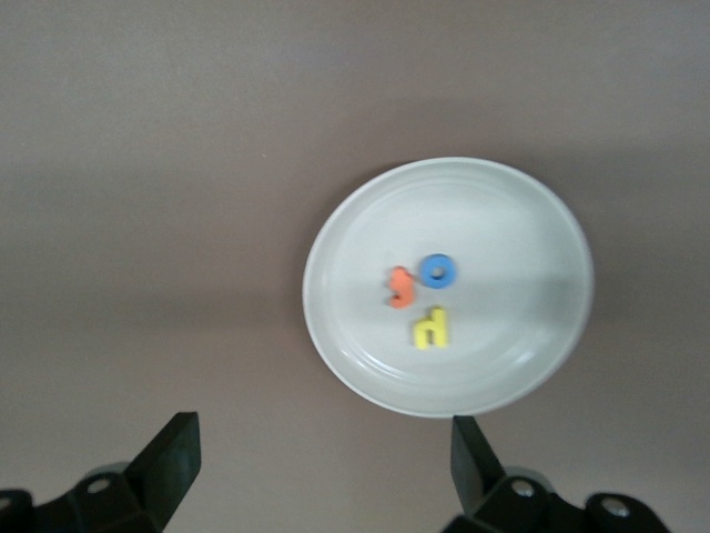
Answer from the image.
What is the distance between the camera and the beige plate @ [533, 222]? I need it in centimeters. 29.0cm
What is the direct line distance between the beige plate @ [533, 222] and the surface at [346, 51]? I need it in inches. 6.5in
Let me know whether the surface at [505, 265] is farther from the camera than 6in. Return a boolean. True
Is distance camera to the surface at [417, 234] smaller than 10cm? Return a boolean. False
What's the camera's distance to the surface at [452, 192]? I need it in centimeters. 28.8cm
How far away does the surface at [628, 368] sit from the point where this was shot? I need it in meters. 0.337m
